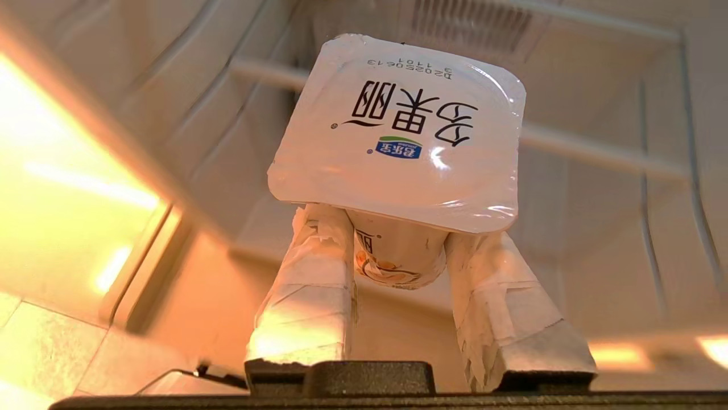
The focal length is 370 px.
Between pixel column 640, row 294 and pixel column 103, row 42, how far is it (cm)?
It comes to 33.3 cm.
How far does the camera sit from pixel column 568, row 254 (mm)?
It's 345 mm away.
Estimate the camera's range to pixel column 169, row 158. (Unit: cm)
Close to 23.2 cm.
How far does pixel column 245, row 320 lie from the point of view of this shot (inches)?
It's about 14.8 in away.
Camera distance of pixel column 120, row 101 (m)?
0.184 m or so.
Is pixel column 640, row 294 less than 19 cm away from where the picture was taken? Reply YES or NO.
NO
